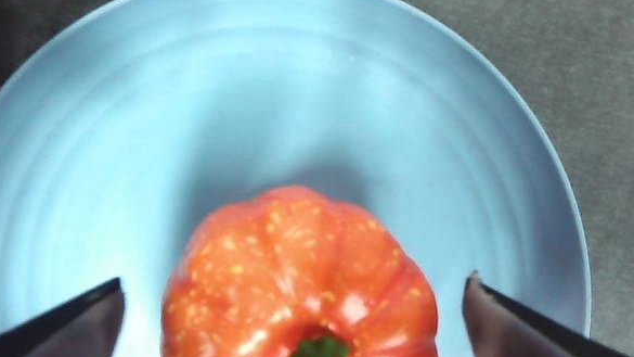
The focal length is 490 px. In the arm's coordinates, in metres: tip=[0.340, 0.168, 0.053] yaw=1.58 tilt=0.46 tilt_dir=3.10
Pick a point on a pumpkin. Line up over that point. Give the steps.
Pumpkin: pixel (298, 322)
Going straight down, the gripper lands at: (295, 290)
Gap right in the picture ≈ 0.000 m
Gap up in the picture ≈ -0.006 m
Picture right, in the arm's axes = (cos(yaw), sin(yaw)) = (cos(1.58), sin(1.58)) = (-0.009, 1.000)
Picture up, in the arm's axes = (-sin(yaw), cos(yaw)) = (-1.000, -0.009)
Move = gap right × picture right + gap up × picture up = 0.000 × (-0.009, 1.000) + (-0.006) × (-1.000, -0.009) = (0.006, 0.000) m
Goal = tip + move = (0.340, 0.168) + (0.006, 0.000) = (0.346, 0.168) m
Length of the move = √(0.006² + 0.000²) = 0.006 m
Lined up before the move (within 0.02 m)? 0.006 < 0.02, so yes
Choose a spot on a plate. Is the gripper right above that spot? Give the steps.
Plate: pixel (267, 101)
Going straight down, the gripper lands at: (295, 290)
Gap right in the picture ≈ -0.009 m
Gap up in the picture ≈ 0.063 m
Picture right, in the arm's axes = (cos(yaw), sin(yaw)) = (cos(1.58), sin(1.58)) = (-0.009, 1.000)
Picture up, in the arm's axes = (-sin(yaw), cos(yaw)) = (-1.000, -0.009)
Move = gap right × picture right + gap up × picture up = -0.009 × (-0.009, 1.000) + 0.063 × (-1.000, -0.009) = (-0.063, -0.010) m
Goal = tip + move = (0.340, 0.168) + (-0.063, -0.010) = (0.277, 0.158) m
Length of the move = √((-0.063)² + (-0.010)²) = 0.064 m
Lined up (within 0.02 m)? 0.064 ≥ 0.02, so no
